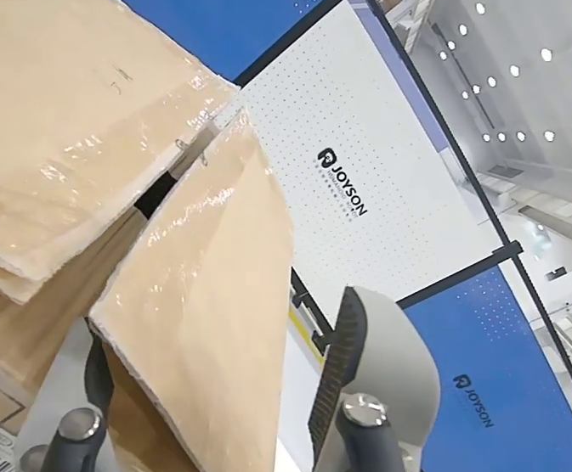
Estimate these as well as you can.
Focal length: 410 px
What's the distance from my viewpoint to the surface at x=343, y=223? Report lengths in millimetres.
2432
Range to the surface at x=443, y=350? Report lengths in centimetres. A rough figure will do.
244
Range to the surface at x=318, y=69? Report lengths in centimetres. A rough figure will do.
227
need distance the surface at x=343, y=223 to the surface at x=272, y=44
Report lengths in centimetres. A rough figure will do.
102
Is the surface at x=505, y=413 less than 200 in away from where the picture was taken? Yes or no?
Yes
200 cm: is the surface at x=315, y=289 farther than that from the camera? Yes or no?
Yes
